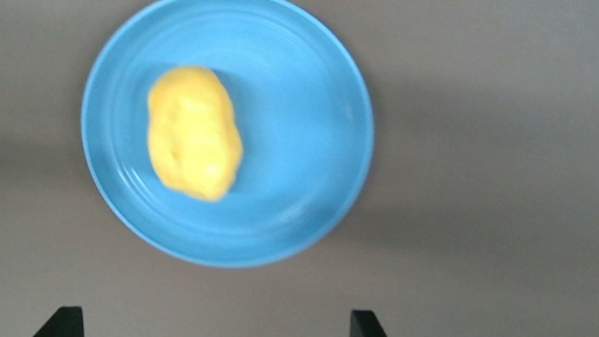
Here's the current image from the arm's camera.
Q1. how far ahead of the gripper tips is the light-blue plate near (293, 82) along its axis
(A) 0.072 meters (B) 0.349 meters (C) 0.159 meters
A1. C

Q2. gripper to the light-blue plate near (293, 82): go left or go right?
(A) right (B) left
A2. A

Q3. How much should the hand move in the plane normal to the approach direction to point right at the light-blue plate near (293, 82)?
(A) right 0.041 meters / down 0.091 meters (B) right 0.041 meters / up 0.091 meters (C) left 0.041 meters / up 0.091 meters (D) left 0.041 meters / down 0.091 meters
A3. B

